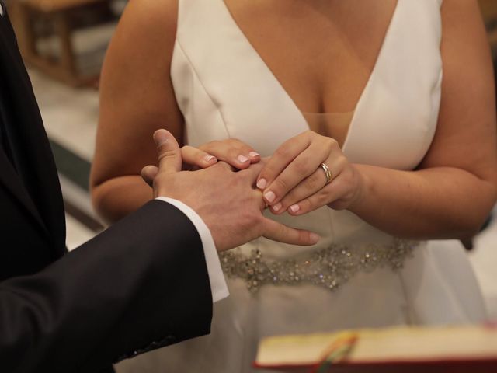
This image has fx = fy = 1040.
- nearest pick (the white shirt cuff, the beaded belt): the white shirt cuff
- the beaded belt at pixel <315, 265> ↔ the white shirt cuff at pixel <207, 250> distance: 27.4 centimeters
